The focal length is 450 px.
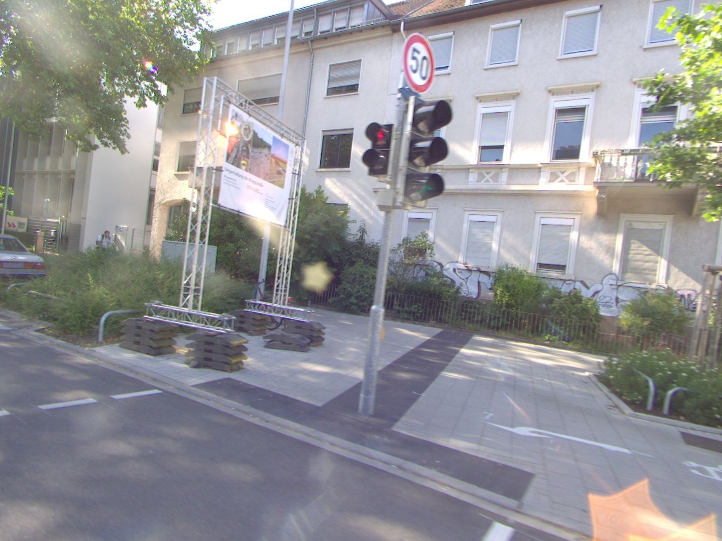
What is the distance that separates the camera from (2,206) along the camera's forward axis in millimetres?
30912

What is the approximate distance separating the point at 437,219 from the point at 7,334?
1361 cm

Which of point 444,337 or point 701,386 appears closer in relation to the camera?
point 701,386

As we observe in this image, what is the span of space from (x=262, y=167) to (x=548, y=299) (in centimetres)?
996

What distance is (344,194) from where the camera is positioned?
775 inches

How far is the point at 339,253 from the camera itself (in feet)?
51.0

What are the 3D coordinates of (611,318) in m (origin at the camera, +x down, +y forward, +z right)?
(1.46, 13.93, 7.95)

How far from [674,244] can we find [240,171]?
1290cm

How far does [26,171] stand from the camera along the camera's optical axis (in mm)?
35711

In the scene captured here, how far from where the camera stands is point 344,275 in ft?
48.3

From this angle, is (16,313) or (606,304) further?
(606,304)

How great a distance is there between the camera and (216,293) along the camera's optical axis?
1007 cm

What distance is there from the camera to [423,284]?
1427cm

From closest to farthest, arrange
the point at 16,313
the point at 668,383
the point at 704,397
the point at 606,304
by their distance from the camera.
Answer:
the point at 704,397, the point at 668,383, the point at 16,313, the point at 606,304

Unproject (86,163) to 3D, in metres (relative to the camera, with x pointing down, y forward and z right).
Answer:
(-7.09, 31.18, -18.89)

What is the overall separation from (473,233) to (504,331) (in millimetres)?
4215

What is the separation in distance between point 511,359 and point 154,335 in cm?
710

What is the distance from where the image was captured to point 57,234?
30.0 meters

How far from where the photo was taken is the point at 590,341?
12.7 meters

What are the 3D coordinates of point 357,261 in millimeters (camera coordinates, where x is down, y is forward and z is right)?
(-301, 15173, -113)

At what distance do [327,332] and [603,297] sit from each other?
9407 mm

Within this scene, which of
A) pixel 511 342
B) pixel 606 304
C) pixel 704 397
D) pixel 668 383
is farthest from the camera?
pixel 606 304

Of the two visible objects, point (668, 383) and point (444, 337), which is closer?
point (668, 383)
